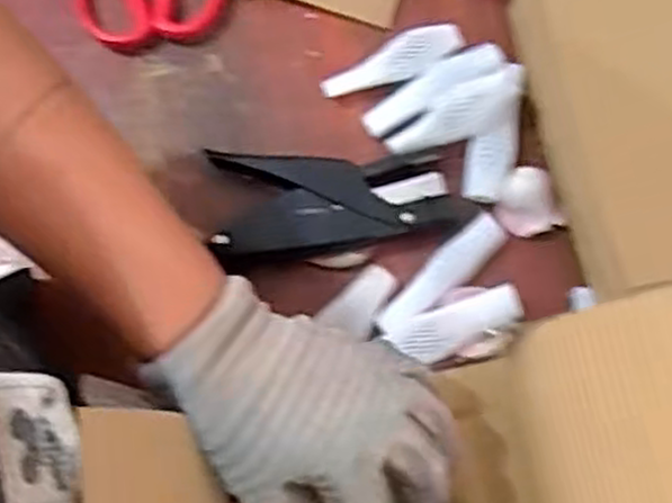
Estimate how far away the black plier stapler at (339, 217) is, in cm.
50.2
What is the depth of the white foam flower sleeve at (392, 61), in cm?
53.0
